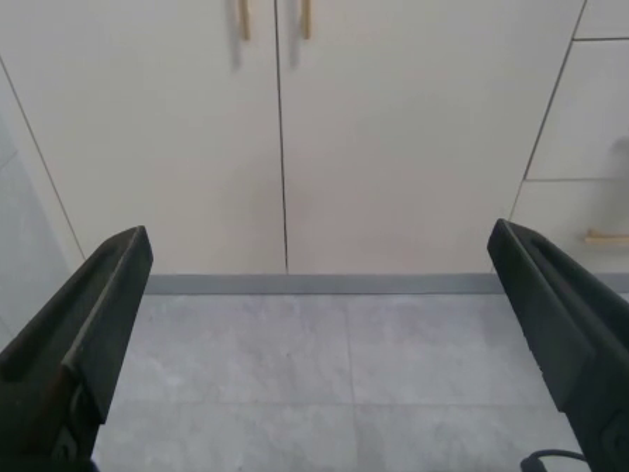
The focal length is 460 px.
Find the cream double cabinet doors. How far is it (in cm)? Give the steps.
Position in the image: (404, 127)
Opposite edges: (34, 136), (536, 136)
Size in pixels = 536 - 34 = 502 px
Actual size: about 83.3 cm
Depth = focal length * actual size / size in pixels = 460 * 83.3 / 502 = 76.3 cm
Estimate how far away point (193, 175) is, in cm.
80.5
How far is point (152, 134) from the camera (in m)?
0.751
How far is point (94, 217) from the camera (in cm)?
86.3
